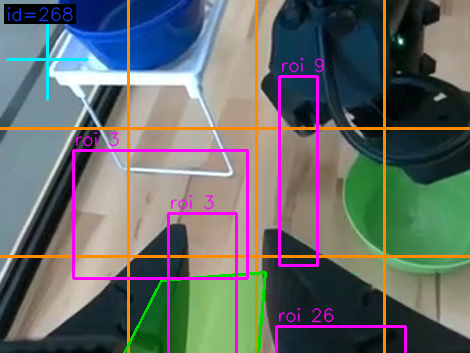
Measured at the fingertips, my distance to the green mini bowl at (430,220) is 34 centimeters.
